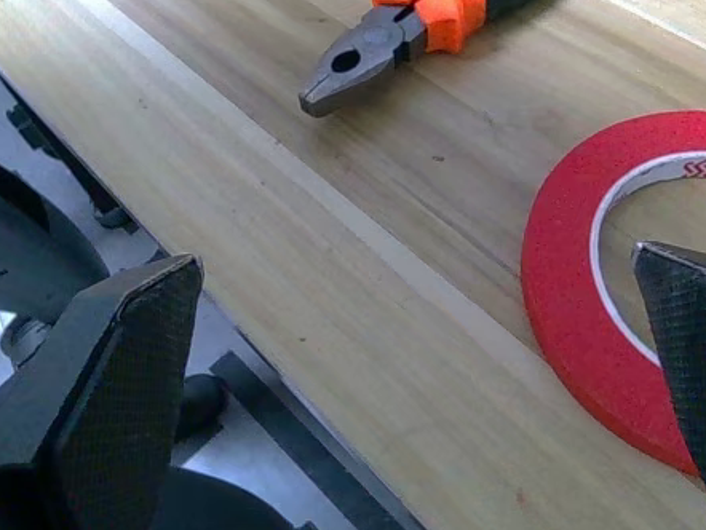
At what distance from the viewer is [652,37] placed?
243 mm

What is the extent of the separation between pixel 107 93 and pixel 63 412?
0.219 meters

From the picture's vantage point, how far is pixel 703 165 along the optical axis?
8.22 inches

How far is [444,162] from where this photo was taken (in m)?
0.225

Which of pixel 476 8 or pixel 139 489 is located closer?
pixel 139 489

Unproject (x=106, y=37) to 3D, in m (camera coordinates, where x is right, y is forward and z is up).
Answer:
(-0.106, 0.267, 0.098)

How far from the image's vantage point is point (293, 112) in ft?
0.788

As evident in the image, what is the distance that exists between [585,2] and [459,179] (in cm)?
10.5

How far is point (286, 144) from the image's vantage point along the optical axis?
0.233 m

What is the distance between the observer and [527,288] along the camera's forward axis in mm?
195

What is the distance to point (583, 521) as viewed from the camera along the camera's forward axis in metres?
0.167

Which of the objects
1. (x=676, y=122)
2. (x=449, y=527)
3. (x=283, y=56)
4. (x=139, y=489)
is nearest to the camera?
(x=139, y=489)

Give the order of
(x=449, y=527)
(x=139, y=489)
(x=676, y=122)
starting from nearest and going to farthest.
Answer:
1. (x=139, y=489)
2. (x=449, y=527)
3. (x=676, y=122)

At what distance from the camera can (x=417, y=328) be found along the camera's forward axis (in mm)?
195

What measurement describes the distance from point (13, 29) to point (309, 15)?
5.19 inches

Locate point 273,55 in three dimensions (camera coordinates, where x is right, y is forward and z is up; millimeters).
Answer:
(-32, 256, 87)

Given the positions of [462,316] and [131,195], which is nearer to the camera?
[462,316]

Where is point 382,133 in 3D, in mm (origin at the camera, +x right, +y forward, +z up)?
(11, 232, 49)

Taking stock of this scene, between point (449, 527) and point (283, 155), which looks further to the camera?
point (283, 155)

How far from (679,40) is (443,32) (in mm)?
93

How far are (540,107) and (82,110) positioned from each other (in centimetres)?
18.0

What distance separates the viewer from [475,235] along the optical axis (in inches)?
8.27

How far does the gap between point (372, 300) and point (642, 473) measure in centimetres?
9.0
